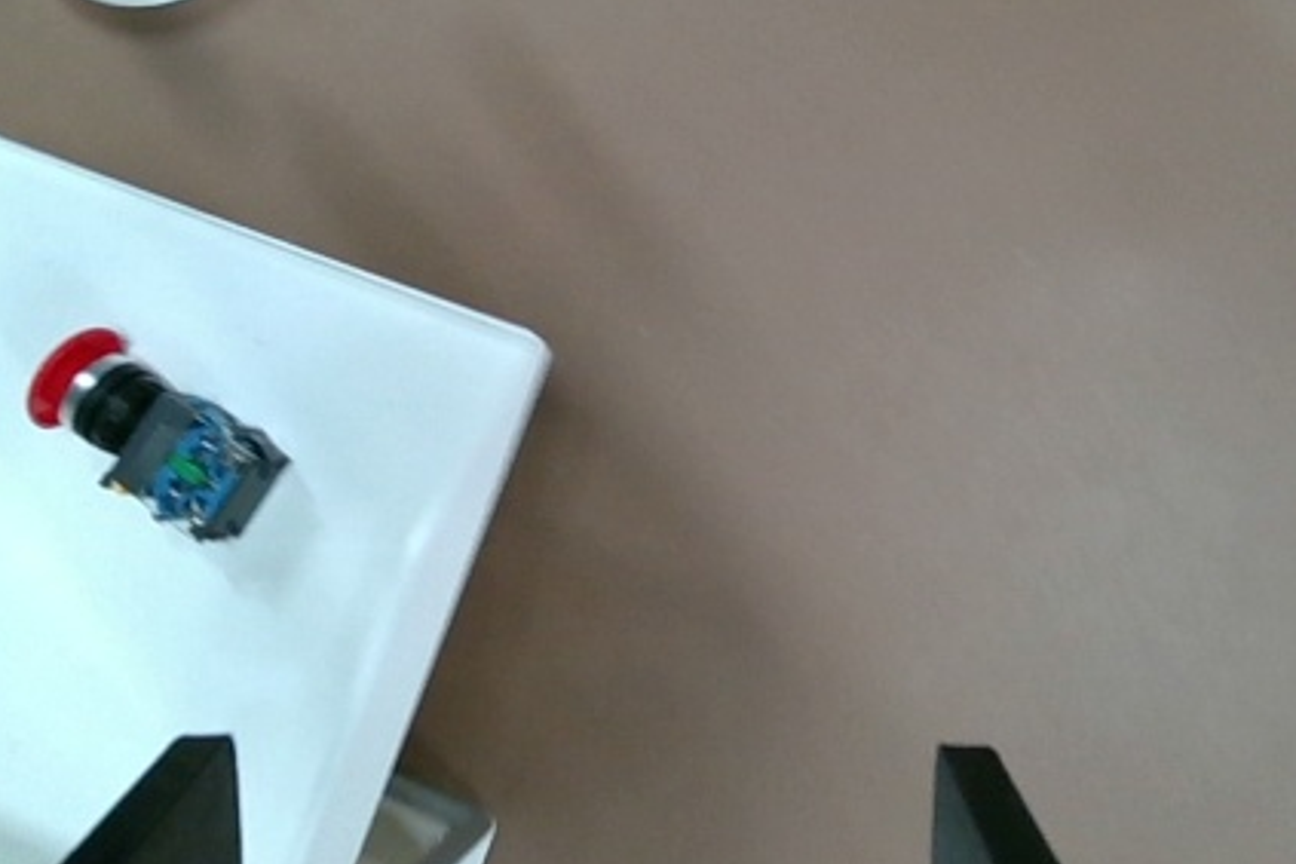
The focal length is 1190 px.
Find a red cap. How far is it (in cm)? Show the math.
Position in the image: (93, 344)
Endpoints: (32, 414), (107, 329)
Size in the image = sqrt((107 - 32)^2 + (414 - 329)^2) = 113 px
Real size: about 3.5 cm
Distance from the camera = focal length * real size / size in the image = 1190 * 3.5 / 113 = 36.9 cm
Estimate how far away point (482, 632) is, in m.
0.523
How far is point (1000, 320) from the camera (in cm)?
49.9
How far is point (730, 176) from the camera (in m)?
0.523
